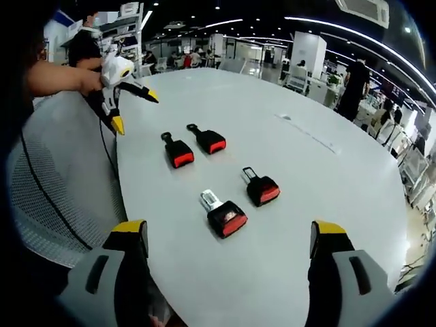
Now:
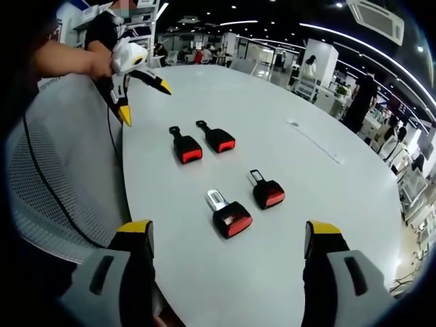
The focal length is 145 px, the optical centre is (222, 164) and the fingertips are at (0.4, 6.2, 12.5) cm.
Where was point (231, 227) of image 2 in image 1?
[226, 226]
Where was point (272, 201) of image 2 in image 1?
[266, 198]
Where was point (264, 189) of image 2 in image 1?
[258, 185]
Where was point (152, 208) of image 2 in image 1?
[148, 212]
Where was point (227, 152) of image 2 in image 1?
[219, 153]
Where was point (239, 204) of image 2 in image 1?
[232, 203]
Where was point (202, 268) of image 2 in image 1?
[199, 269]
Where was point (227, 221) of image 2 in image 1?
[221, 221]
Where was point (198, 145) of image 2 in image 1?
[189, 148]
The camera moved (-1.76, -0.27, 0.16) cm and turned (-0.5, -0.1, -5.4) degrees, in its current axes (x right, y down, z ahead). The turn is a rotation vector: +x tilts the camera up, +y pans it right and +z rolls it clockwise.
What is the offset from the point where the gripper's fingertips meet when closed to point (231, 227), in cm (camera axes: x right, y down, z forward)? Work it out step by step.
Match in image 1: (226, 226)
Lens distortion: too large to triangulate
Depth by eye ≈ 20.9 cm
Right of the camera ≈ 1.5 cm
Down from the camera ≈ 9.7 cm
From the fingertips = (right, down, depth) - fingertips = (1.5, 9.7, 20.9) - (0.4, 6.2, 12.5) = (1.1, 3.5, 8.4) cm
Would the fingertips close on that exact spot? no
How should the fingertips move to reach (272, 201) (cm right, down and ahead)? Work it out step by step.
Match in image 1: (266, 198)
Lens distortion: small
With the camera's turn undone = (266, 198) rotated by (0.5, 0.1, 5.4) degrees = (263, 201)
Disparity in x = 263 - 272 = -9 px, too small to triangulate
Depth by eye ≈ 25.6 cm
Right of the camera ≈ 9.4 cm
Down from the camera ≈ 7.1 cm
From the fingertips = (right, down, depth) - fingertips = (9.4, 7.1, 25.6) - (0.4, 6.2, 12.5) = (9.0, 0.9, 13.1) cm
Would the fingertips close on that exact spot? no
